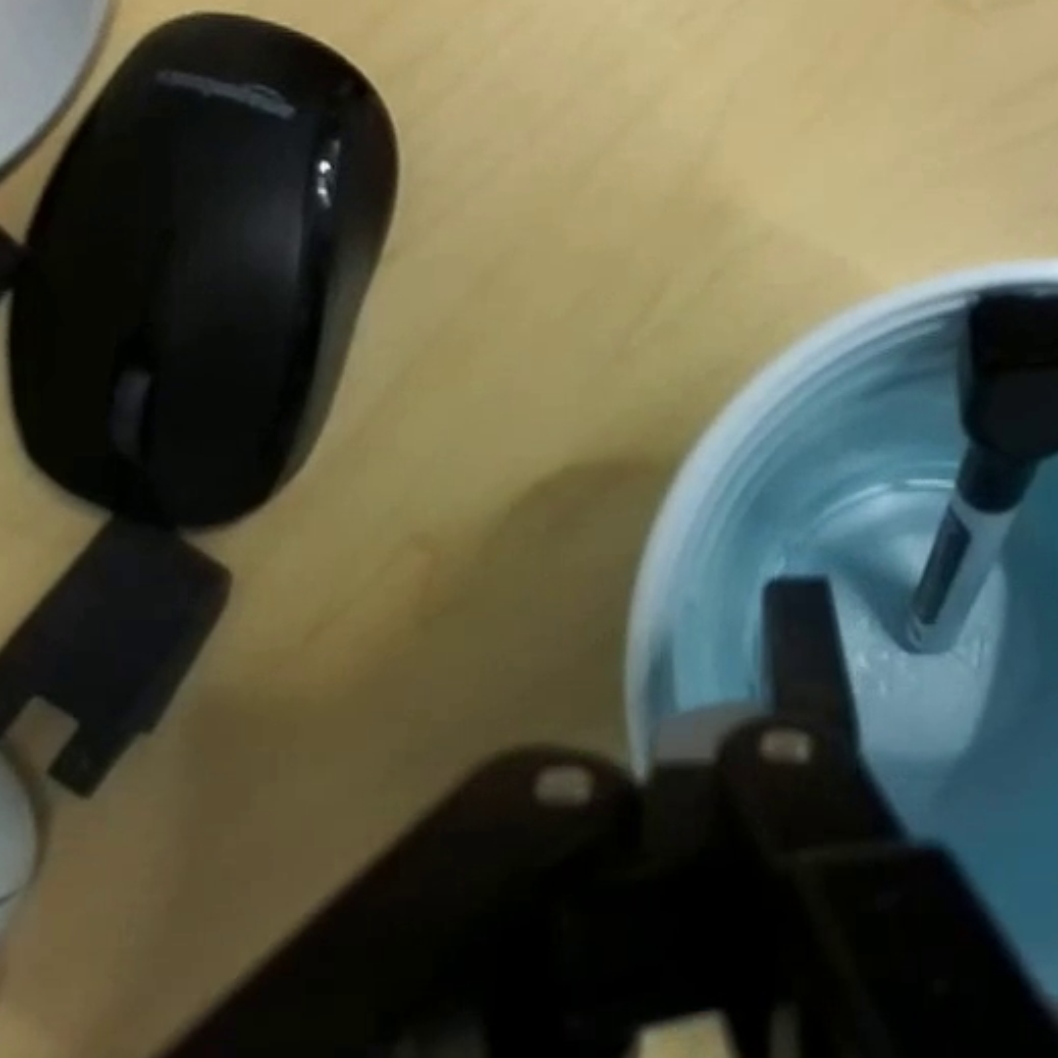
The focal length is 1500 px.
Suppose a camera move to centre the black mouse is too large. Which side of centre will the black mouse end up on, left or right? Right.
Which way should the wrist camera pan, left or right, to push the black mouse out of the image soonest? Right.
